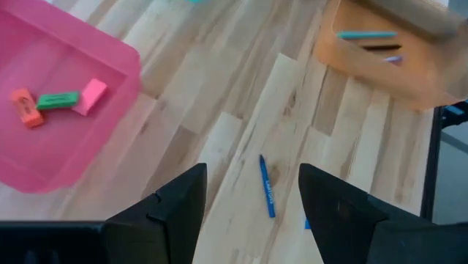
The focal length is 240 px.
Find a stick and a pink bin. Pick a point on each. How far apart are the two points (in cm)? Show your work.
Stick: at (268, 197), depth ≈ 33.2 cm
Pink bin: at (44, 158), depth ≈ 29.2 cm
Gap in the image plane ≈ 29.0 cm
Depth gap = 33.2 − 29.2 = 4.0 cm
Distance = √(gap in the image plane² + depth gap²) = √(29.0² + 4.0²) = 29.3 cm
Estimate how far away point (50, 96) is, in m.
0.301
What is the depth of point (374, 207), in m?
0.067
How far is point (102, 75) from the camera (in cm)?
33.4
